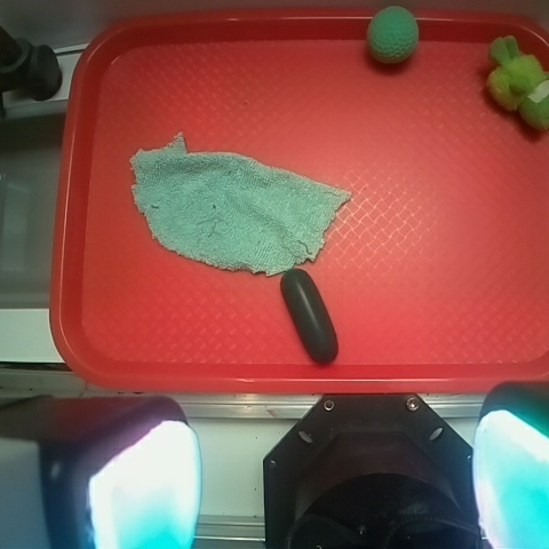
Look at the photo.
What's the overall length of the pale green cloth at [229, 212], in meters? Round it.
0.16m.

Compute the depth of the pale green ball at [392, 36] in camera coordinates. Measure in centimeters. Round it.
28cm.

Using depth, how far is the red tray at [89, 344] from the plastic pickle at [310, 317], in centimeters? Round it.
18cm.

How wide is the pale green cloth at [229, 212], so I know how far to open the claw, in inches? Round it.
3in.

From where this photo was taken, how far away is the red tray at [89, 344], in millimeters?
285mm.

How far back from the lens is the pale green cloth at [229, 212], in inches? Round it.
11in.

